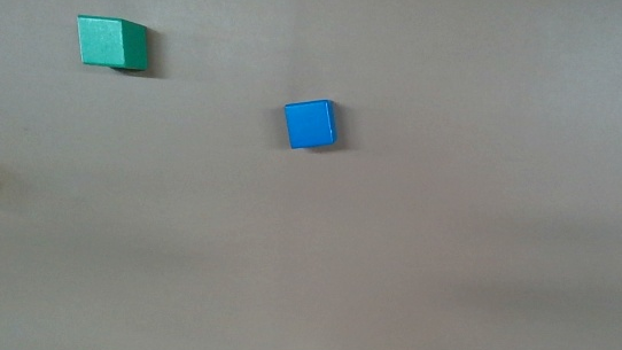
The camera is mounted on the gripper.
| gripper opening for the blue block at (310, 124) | 5.5 cm |
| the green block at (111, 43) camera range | 47.8 cm |
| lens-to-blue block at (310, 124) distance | 50.5 cm |
